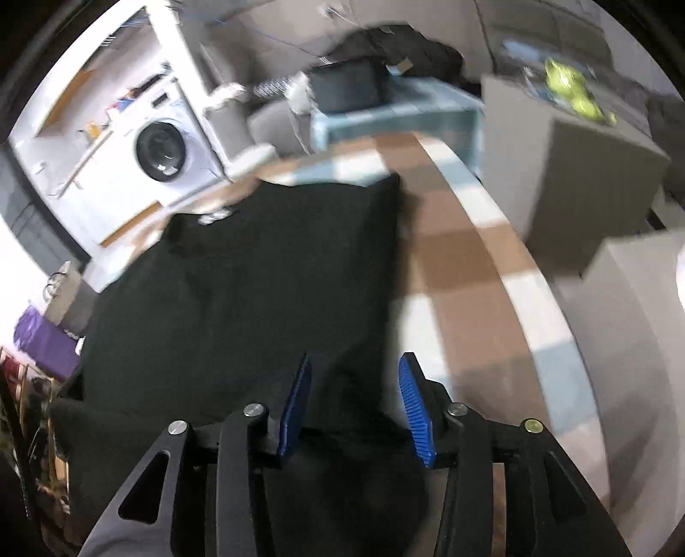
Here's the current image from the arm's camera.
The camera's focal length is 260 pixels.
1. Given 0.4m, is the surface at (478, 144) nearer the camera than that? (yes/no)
No
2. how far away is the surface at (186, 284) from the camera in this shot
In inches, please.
About 10.7in.
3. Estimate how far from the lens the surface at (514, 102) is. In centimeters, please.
36.1cm.
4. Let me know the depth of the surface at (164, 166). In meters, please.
The camera is 1.363m from the surface at (164, 166).
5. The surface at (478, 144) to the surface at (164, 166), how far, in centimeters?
Close to 195.3cm.
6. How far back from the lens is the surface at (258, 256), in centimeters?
Roughly 26.0cm from the viewpoint.
